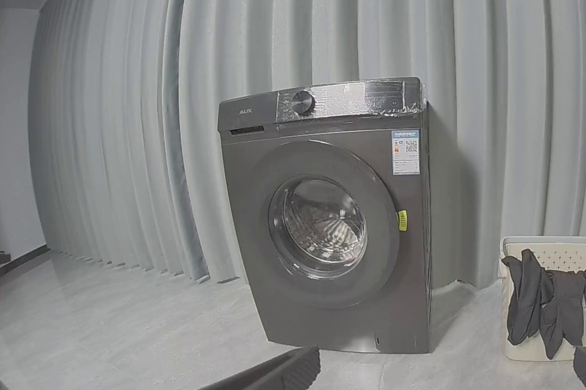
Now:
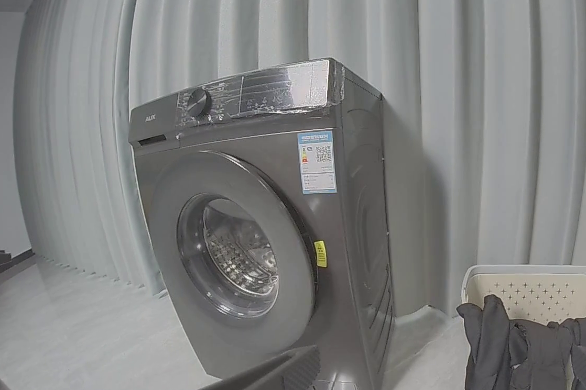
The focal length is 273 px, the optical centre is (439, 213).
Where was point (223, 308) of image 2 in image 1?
[305, 272]
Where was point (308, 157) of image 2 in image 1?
[399, 148]
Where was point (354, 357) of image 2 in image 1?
[416, 310]
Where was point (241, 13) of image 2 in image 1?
[297, 24]
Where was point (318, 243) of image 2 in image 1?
[402, 213]
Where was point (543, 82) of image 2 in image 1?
[554, 94]
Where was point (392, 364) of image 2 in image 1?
[435, 324]
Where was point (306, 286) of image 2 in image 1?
[389, 247]
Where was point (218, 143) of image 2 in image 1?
[320, 135]
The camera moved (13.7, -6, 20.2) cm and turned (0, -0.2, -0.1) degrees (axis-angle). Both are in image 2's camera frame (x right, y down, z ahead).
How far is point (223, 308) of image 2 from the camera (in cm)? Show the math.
In image 1: (305, 272)
Lens distortion: too large to triangulate
Depth: about 53.5 cm
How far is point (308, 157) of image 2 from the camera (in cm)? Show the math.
In image 1: (399, 148)
Lens distortion: too large to triangulate
Depth: about 45.3 cm
